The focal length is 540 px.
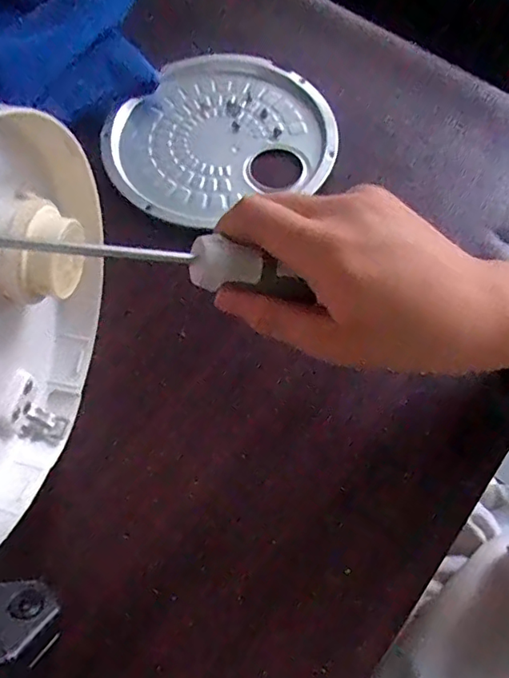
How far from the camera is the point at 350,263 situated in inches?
8.29

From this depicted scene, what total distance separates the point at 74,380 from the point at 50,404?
0.81 inches

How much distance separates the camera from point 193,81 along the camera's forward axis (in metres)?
0.472

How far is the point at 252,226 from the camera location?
0.220 meters

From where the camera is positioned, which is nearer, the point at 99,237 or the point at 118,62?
the point at 99,237

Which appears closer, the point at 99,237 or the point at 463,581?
the point at 99,237

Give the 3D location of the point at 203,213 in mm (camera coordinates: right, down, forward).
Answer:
(-38, -95, 408)

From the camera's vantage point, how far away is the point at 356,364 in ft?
0.772

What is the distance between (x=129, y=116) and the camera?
0.447 m

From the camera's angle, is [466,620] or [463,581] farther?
[463,581]

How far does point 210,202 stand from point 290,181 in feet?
0.213

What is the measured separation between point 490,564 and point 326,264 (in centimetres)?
33.4

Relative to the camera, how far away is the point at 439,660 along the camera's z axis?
1.200 feet

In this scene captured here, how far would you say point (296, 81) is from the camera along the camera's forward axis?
463 mm

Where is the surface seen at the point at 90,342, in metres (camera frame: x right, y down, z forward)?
(-0.106, 0.002, 0.349)

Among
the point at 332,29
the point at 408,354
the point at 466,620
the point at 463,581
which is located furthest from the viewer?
the point at 332,29

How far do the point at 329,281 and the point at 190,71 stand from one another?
34.8cm

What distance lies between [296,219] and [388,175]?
0.269 meters

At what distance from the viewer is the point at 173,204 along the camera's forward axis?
409 millimetres

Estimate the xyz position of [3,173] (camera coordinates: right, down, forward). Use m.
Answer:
(-0.120, -0.079, 0.259)

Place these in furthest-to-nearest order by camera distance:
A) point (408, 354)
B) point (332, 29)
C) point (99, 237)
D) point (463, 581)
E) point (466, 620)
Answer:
point (332, 29)
point (463, 581)
point (466, 620)
point (99, 237)
point (408, 354)

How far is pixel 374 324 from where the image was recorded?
0.225m

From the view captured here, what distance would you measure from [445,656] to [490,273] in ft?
0.898
